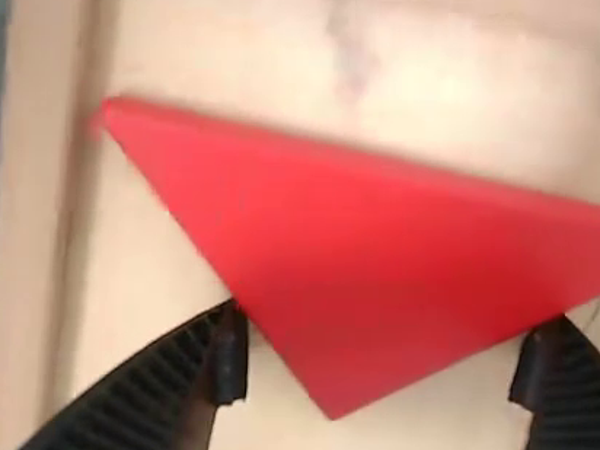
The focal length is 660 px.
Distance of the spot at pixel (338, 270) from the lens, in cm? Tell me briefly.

The spot at pixel (338, 270) appears at a camera distance of 12.0 centimeters.

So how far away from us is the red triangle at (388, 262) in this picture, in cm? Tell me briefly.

The depth of the red triangle at (388, 262) is 11.9 centimeters.

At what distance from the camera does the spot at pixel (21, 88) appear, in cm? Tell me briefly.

The spot at pixel (21, 88) sits 10.4 centimeters from the camera.

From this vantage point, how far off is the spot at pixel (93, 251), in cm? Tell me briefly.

The z-distance from the camera to the spot at pixel (93, 251) is 12.5 centimeters.

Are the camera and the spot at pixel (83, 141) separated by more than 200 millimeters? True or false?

False.

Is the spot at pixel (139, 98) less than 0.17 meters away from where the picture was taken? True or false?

True.

